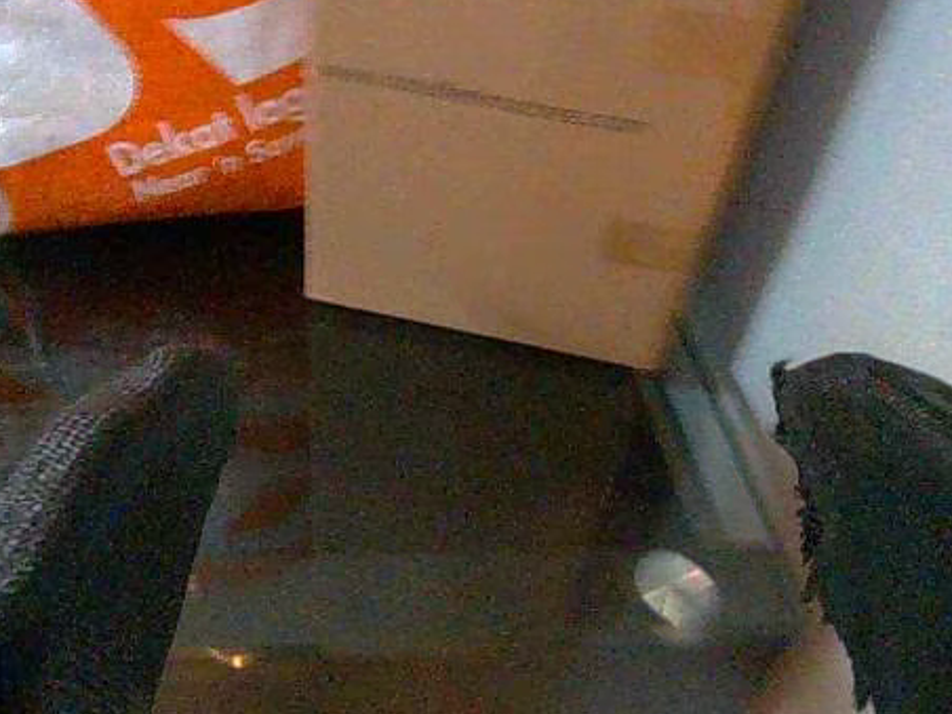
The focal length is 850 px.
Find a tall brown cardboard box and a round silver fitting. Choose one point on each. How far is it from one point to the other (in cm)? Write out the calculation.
Tall brown cardboard box: pixel (563, 38), depth ≈ 31.3 cm
Round silver fitting: pixel (675, 588), depth ≈ 31.5 cm
Offset across the image ≈ 21.0 cm
Depth offset = 31.5 - 31.3 = 0.2 cm
Total distance = √(offset across the image² + depth offset²) = √(21.0² + 0.2²) = 21.0 cm
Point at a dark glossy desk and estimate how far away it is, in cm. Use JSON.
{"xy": [403, 498], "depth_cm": 33.5}
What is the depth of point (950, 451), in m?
0.074
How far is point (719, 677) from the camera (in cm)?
31.5
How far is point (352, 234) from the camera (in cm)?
38.8
